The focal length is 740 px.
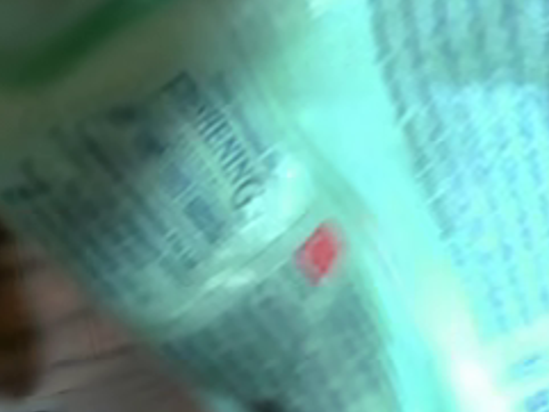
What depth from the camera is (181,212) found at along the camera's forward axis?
8.0 centimetres

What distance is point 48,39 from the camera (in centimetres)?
7.8

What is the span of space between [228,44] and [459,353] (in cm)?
5.6

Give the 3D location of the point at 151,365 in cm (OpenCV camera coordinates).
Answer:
(-1.8, 2.3, 10.8)

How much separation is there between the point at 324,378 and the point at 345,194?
0.077 feet

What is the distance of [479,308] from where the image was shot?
0.350 ft

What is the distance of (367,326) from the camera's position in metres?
0.096

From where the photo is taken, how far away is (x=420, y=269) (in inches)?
3.93

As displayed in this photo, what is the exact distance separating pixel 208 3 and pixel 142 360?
0.054m

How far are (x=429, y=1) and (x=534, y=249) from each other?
3.9cm

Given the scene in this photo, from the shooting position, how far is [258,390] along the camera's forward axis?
0.092 meters

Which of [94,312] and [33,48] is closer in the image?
[33,48]

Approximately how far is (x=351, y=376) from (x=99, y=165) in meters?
0.043

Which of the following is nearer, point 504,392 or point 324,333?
point 324,333

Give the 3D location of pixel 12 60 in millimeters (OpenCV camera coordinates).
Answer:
(-28, -16, 76)

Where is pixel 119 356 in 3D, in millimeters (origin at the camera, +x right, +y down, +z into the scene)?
(-22, 22, 105)

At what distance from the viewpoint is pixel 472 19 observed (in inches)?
3.67

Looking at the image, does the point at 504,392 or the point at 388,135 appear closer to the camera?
the point at 388,135

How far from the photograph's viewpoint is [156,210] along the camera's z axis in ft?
0.259

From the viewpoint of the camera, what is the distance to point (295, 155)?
85mm
